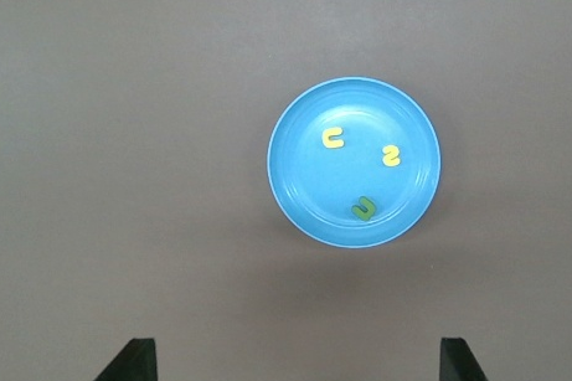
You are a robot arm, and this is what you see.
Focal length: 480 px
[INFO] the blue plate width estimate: 196 mm
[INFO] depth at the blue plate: 567 mm
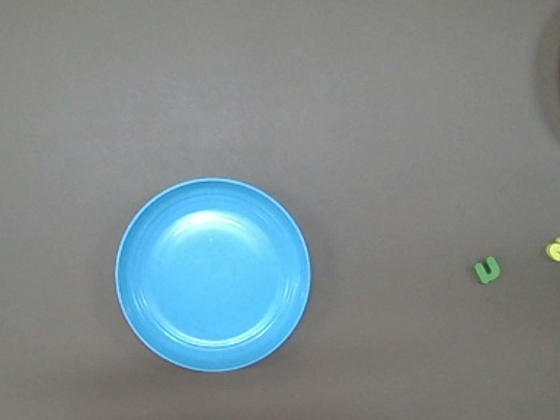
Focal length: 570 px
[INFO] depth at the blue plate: 591 mm
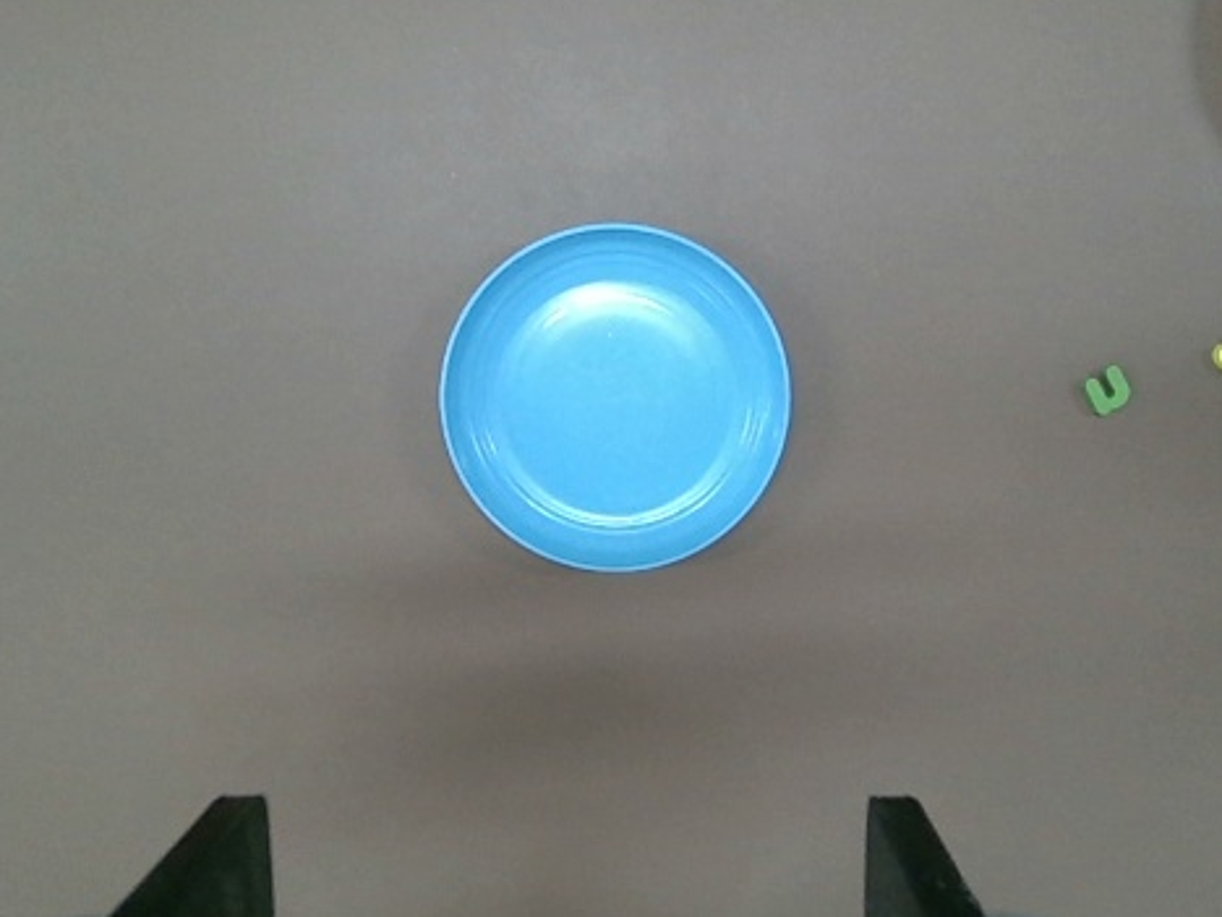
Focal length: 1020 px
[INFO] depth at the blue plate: 590 mm
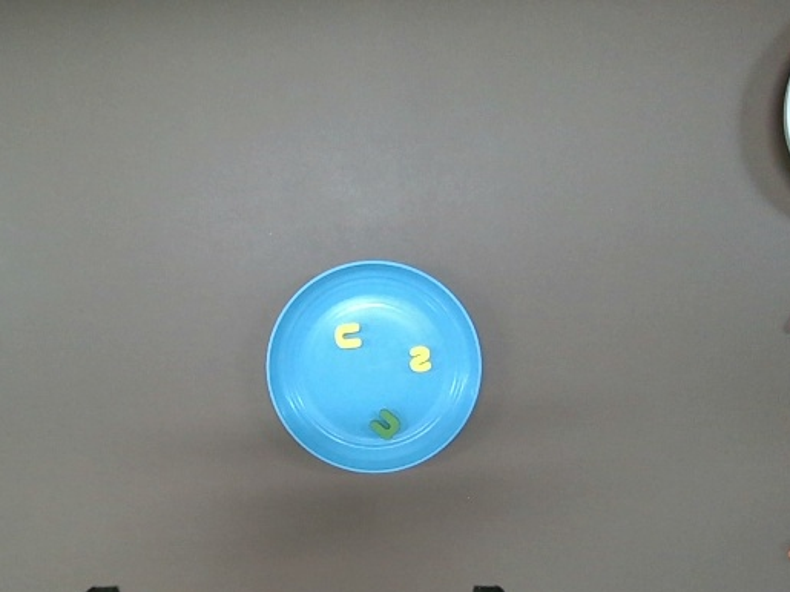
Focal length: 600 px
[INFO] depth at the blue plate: 565 mm
